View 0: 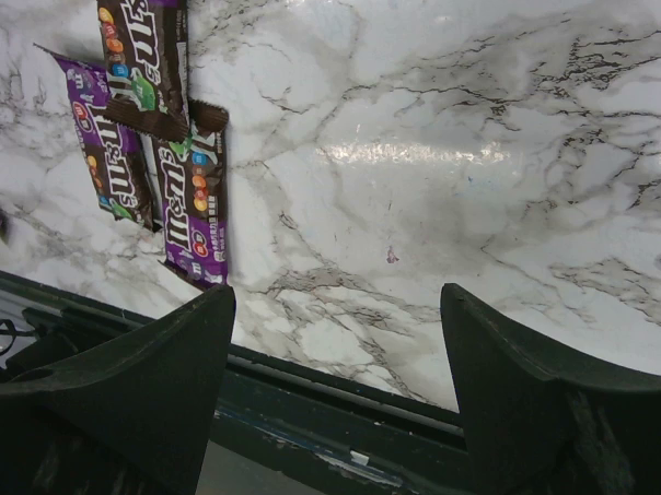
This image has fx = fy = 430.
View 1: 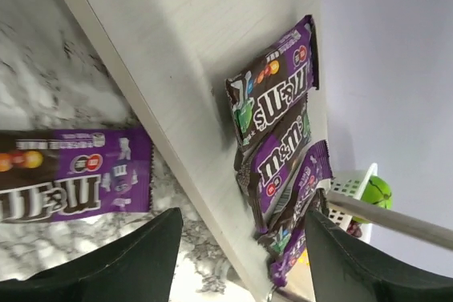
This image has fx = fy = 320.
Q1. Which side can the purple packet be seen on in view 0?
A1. left

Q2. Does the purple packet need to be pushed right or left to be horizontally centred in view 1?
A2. right

